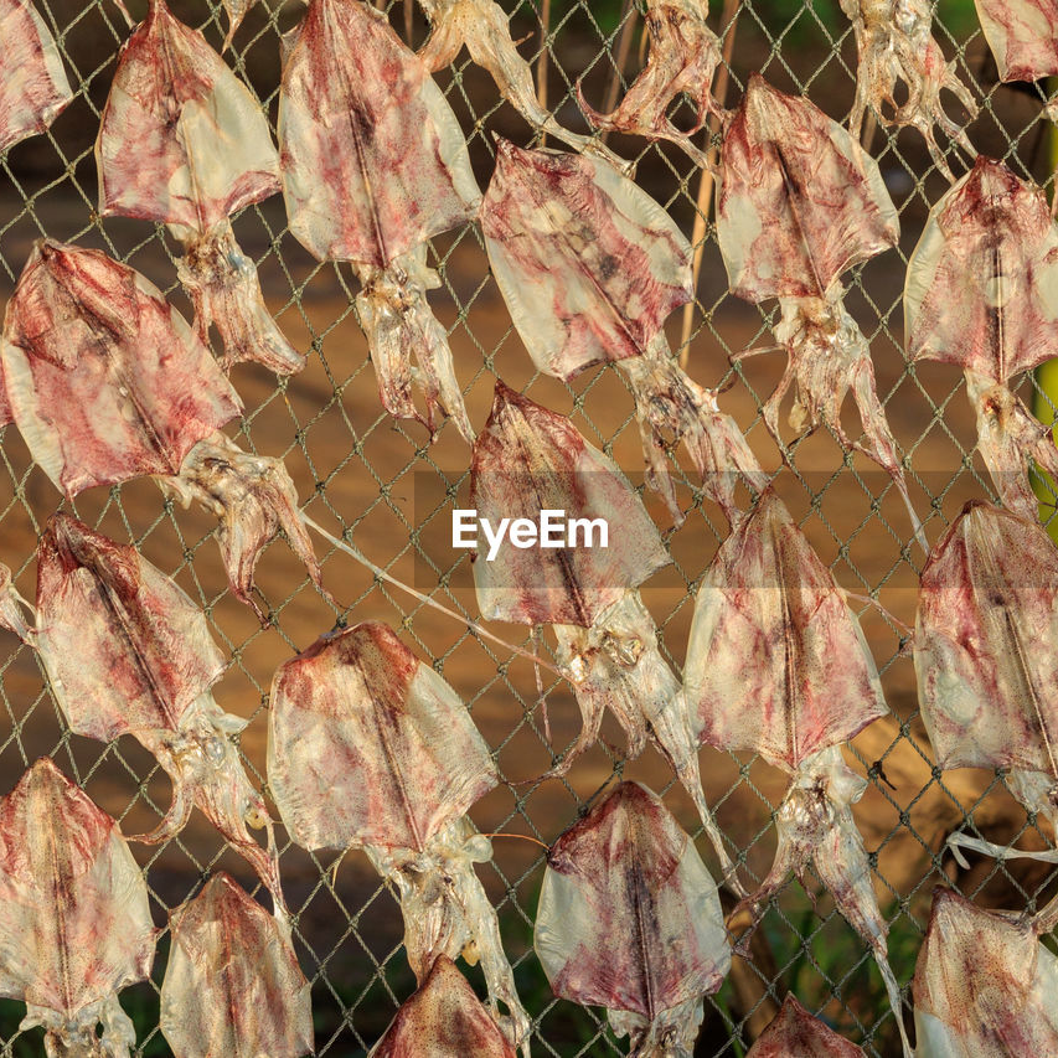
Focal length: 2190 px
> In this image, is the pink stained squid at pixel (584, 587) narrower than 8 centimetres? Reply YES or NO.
NO.
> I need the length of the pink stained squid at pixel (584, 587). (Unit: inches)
11.4 inches.
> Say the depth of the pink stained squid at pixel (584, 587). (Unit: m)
1.163 metres.
